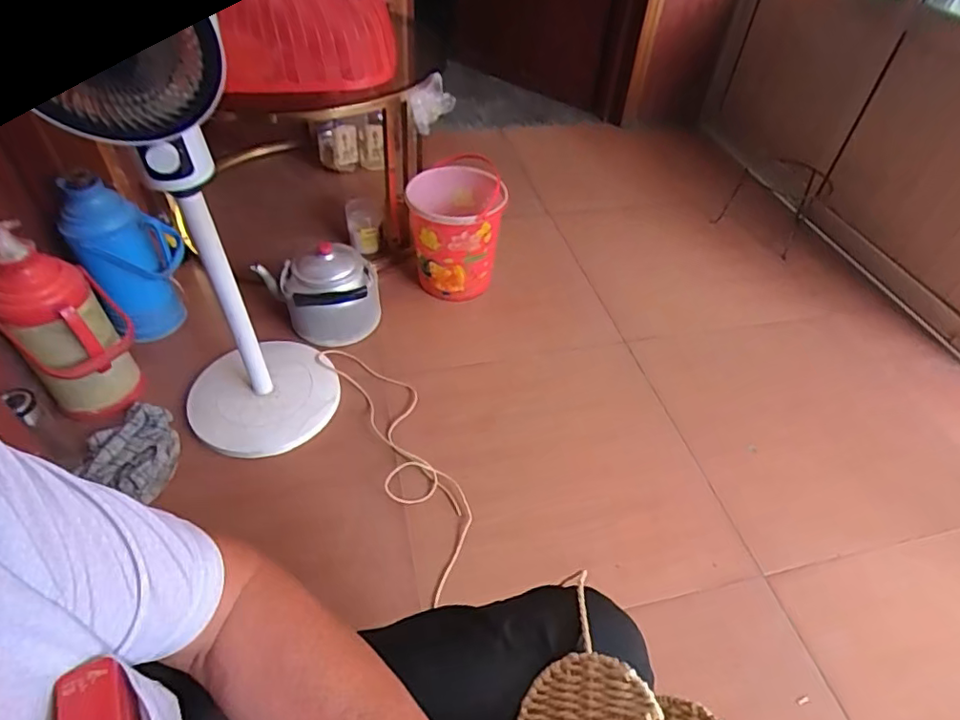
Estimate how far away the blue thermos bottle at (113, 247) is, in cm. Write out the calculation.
Opposite edges: (60, 176), (175, 332)
Physical span: about 39.3 cm
Span in the image = sqrt((175 - 60)^2 + (332 - 176)^2) = 194 px
Focal length: about 560 px
Distance from the camera = focal length * physical span / span in the image = 560 * 39.3 / 194 = 113.4 cm
